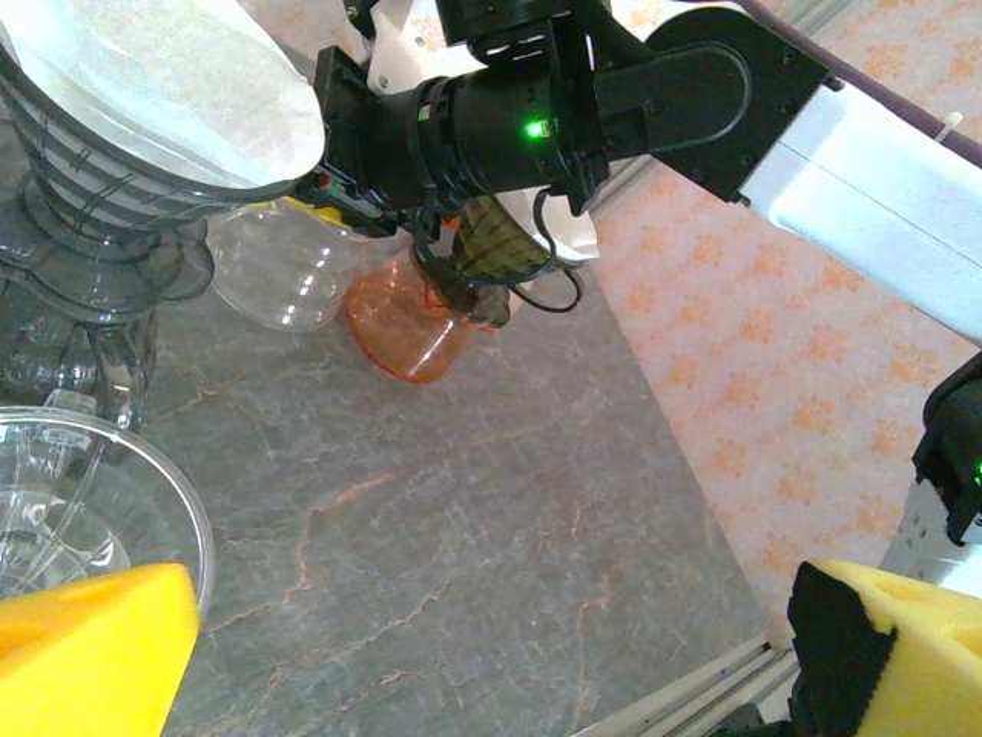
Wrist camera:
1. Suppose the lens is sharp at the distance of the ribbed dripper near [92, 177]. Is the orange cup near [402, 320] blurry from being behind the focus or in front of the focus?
behind the focus
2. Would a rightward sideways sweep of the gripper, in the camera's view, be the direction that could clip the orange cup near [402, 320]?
no
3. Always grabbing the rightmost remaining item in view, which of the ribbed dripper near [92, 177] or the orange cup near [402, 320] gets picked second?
the ribbed dripper
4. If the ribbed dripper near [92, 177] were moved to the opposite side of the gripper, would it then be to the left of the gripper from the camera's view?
no
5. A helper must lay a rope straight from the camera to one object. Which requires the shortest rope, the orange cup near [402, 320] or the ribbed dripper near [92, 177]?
the ribbed dripper
